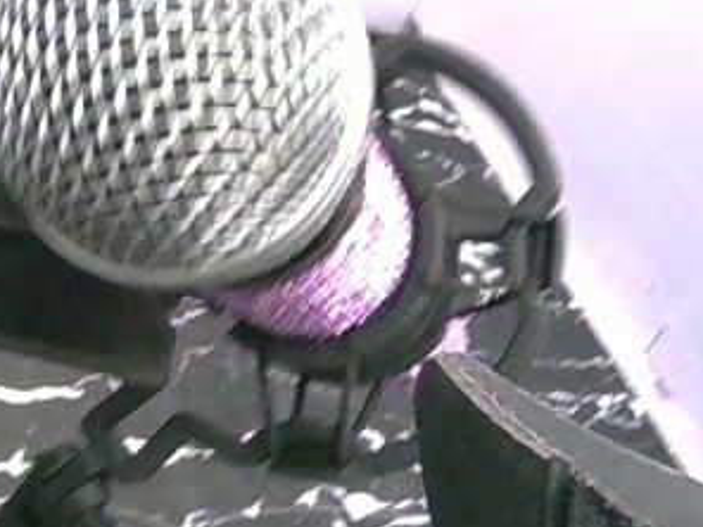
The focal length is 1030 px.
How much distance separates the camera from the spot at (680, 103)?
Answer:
approx. 72.2 centimeters
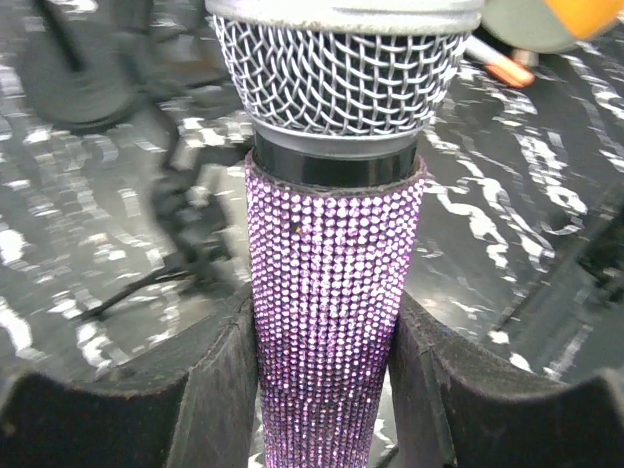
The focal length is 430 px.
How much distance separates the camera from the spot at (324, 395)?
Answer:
approx. 10.9 centimeters
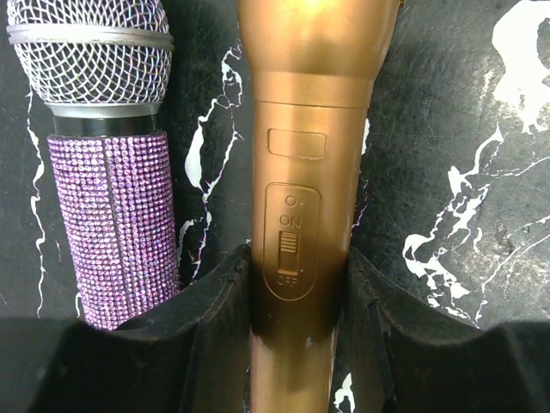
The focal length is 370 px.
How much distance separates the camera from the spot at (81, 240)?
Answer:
approx. 14.2 centimeters
